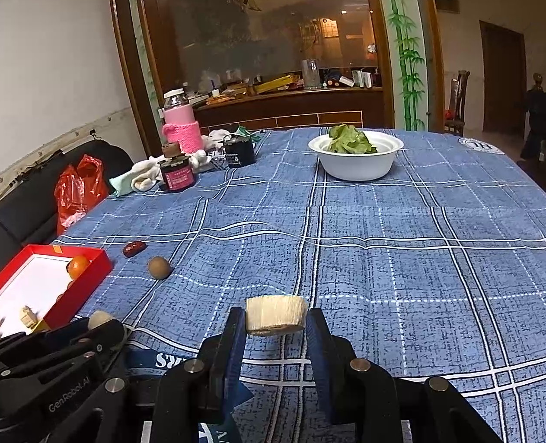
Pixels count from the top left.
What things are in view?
Table, blue cloth, white bowl with greens, red-and-white box, jars, pink bottle, red bag, gripper

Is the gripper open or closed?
Partly open, holding something

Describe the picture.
A black gripper holds a pale, light-coloured piece over a table with a blue checked cloth, with a white bowl of leafy greens, jars and a red-and-white box around it.

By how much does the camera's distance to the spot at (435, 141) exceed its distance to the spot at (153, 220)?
I'd say 4.7 in.

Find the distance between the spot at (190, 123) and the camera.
Roughly 21.9 in.

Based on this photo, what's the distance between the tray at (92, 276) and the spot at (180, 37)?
It comes to 65.5 in.

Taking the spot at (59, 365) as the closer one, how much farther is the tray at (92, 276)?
That's about 6.7 in.

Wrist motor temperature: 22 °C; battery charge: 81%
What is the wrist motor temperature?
The wrist motor temperature is 22 °C.

